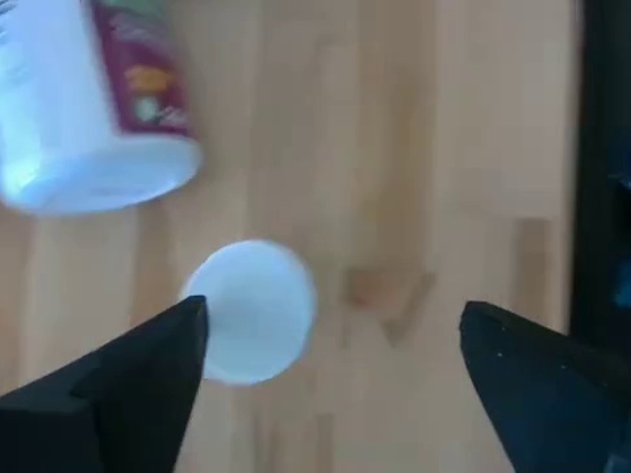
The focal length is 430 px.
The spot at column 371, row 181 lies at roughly 19 centimetres from the camera.
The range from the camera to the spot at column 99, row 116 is 12 centimetres.
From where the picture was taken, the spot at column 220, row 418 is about 18 centimetres away.
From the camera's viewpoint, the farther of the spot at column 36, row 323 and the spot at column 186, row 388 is the spot at column 36, row 323.
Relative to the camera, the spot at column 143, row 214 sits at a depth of 18 centimetres.
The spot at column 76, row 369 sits 6 centimetres from the camera.
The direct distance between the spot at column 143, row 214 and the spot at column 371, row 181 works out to 10 centimetres.
